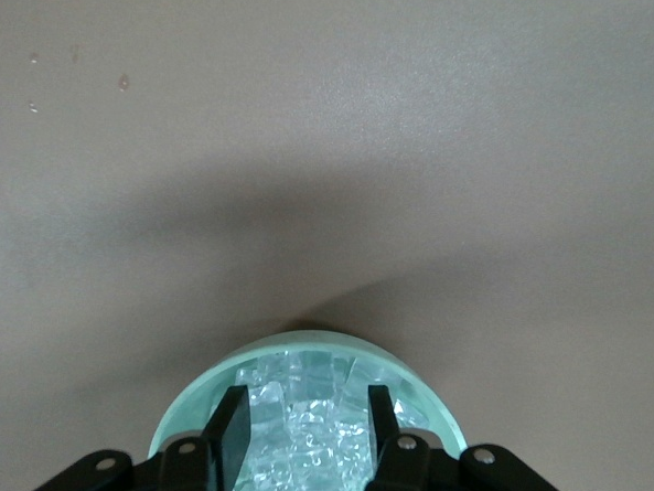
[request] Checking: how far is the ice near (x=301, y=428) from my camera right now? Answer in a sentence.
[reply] Looking through the camera, the ice near (x=301, y=428) is about 19.8 centimeters away.
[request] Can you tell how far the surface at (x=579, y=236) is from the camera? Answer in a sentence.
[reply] Measured from the camera, the surface at (x=579, y=236) is 20.5 centimeters away.
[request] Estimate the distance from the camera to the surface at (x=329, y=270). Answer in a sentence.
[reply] In camera coordinates, the surface at (x=329, y=270) has a depth of 21.2 centimeters.
